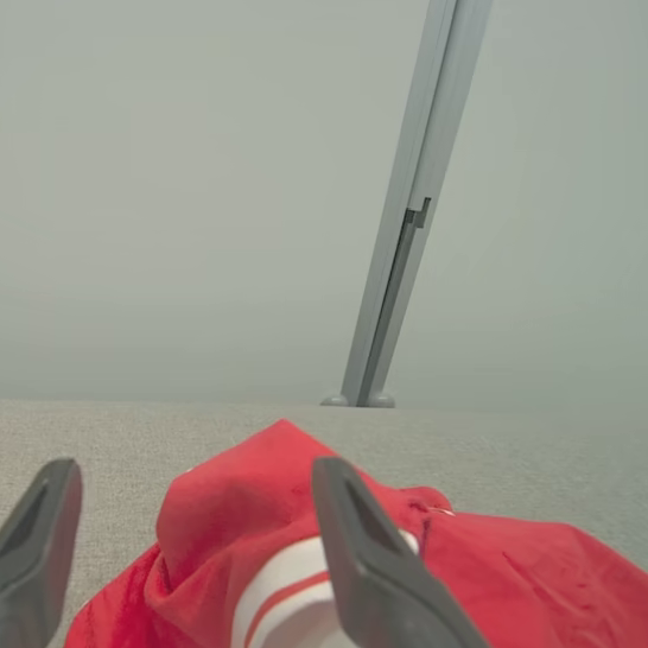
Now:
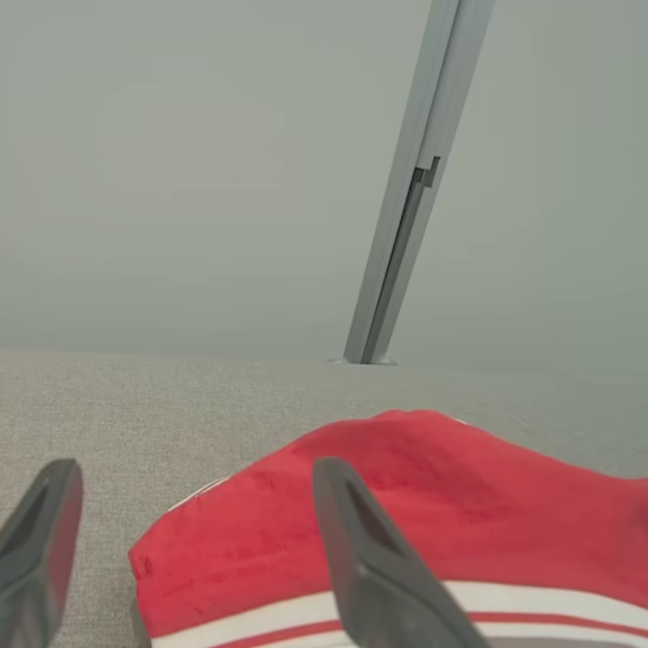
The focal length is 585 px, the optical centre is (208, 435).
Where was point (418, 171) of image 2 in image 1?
[409, 212]
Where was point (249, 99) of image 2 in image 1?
[242, 146]
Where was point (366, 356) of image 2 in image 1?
[362, 397]
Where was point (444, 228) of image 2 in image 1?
[437, 266]
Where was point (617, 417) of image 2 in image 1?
[617, 458]
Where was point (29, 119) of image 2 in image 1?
[25, 169]
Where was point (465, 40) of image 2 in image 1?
[452, 86]
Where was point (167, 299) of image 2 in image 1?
[164, 341]
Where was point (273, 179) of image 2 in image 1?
[267, 223]
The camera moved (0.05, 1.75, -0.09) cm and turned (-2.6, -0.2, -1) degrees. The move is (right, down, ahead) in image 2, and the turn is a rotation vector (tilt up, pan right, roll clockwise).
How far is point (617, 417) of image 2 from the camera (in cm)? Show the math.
In image 1: (617, 458)
Lens distortion: too large to triangulate
Depth by eye ≈ 44.9 cm
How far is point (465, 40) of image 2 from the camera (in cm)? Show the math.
In image 1: (452, 86)
Lens distortion: too large to triangulate
Depth by eye ≈ 62.7 cm
